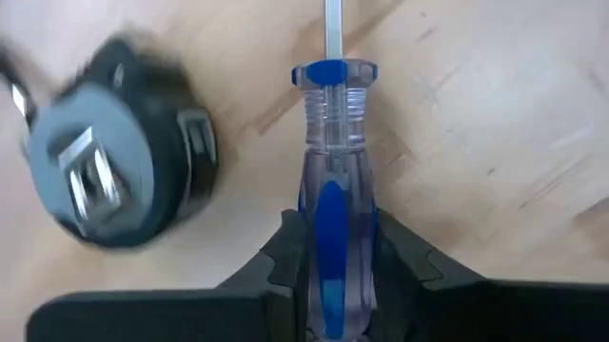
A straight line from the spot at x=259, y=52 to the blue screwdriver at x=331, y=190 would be 2 in long.
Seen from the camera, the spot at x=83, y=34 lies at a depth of 5 in.
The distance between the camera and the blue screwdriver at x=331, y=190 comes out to 4 in.
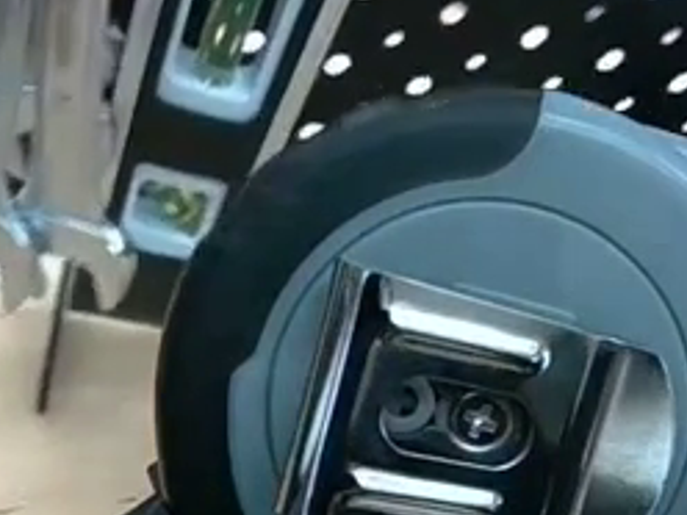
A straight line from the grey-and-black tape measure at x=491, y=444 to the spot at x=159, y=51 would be 6 in long.
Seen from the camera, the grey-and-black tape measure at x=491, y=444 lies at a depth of 3 in.
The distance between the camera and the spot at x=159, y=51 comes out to 8 in.
